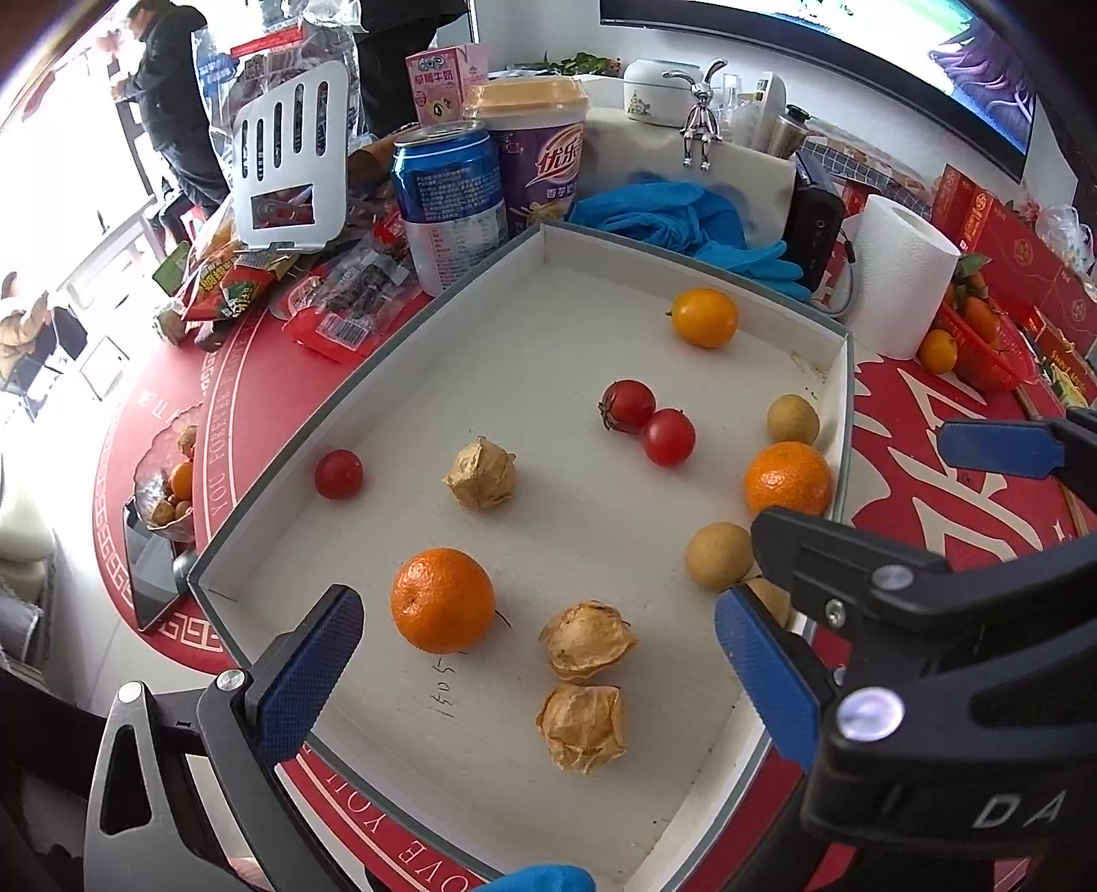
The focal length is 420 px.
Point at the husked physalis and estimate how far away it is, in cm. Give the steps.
Position in the image: (479, 473)
Edge pixels: (464, 508), (500, 447)
Span in pixels = √((500 − 464)² + (508 − 447)²) = 71 px
Physical span ≈ 2.7 cm
Distance from the camera = focal length × physical span / span in pixels = 420 × 2.7 / 71 = 16.0 cm
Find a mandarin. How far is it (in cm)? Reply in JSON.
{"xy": [442, 599], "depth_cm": 12.4}
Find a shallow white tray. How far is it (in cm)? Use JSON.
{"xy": [693, 272], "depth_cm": 21.7}
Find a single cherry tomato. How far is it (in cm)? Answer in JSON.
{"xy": [339, 473], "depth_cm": 16.9}
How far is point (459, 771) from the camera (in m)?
0.118
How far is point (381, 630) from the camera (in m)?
0.147
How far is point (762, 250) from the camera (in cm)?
21.5
